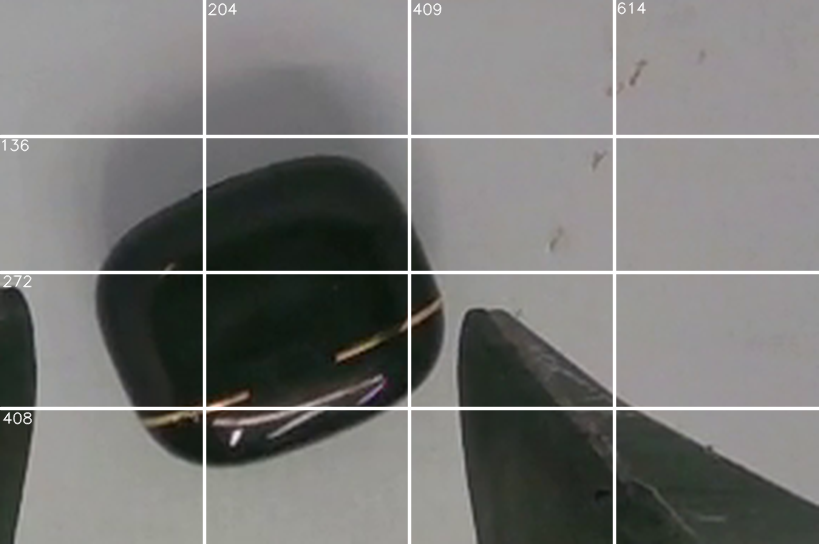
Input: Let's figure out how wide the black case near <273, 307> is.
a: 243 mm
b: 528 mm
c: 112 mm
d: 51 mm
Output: d
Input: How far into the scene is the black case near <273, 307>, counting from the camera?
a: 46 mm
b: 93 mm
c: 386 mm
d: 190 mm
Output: d
